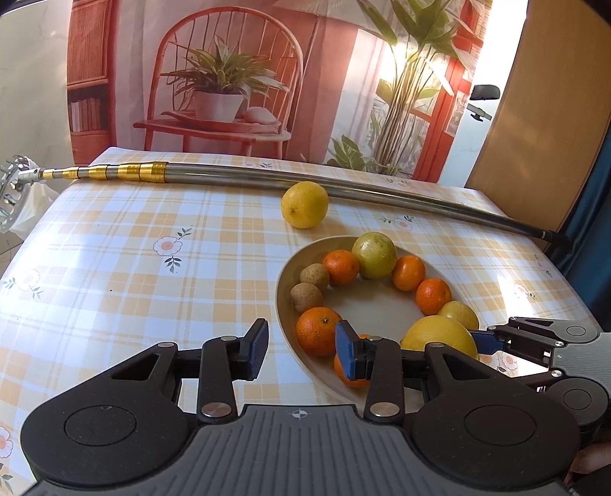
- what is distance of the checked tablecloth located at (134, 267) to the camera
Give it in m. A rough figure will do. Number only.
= 0.25
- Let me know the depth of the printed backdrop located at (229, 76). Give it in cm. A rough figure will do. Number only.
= 62
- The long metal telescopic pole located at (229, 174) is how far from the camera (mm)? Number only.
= 375
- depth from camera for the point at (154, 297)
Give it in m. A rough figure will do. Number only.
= 0.23
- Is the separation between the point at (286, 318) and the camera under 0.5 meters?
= Yes.
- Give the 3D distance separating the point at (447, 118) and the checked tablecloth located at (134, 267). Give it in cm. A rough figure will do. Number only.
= 88
